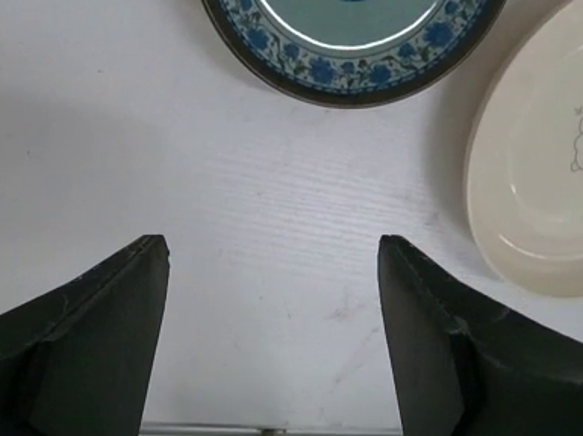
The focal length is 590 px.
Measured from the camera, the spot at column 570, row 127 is 33 cm away.
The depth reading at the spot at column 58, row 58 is 25 cm.
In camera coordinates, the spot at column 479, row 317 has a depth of 9 cm.
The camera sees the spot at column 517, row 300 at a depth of 39 cm.
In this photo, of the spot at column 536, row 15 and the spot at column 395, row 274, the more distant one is the spot at column 536, row 15.
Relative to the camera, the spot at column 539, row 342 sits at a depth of 8 cm.
